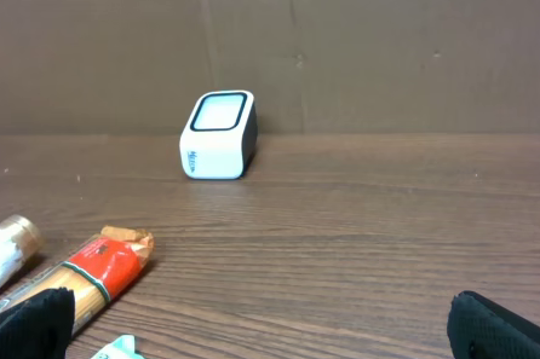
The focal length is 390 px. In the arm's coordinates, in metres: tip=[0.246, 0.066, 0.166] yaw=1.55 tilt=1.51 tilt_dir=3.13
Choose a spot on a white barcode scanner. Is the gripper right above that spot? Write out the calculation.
White barcode scanner: pixel (218, 139)
Where the gripper would land: below the picture
Offset right in the picture ≈ -0.074 m
Offset up in the picture ≈ 0.409 m
Picture right, in the arm's axes = (cos(yaw), sin(yaw)) = (cos(1.55), sin(1.55)) = (0.021, 1.000)
Picture up, in the arm's axes = (-sin(yaw), cos(yaw)) = (-1.000, 0.021)
Move = offset right × picture right + offset up × picture up = -0.074 × (0.021, 1.000) + 0.409 × (-1.000, 0.021) = (-0.411, -0.065) m
Target = tip + move = (0.246, 0.066) + (-0.411, -0.065) = (-0.165, 0.001) m
Distance to move = √((-0.411)² + (-0.065)²) = 0.416 m
Lined up (within 0.02 m)? 0.416 ≥ 0.02, so no
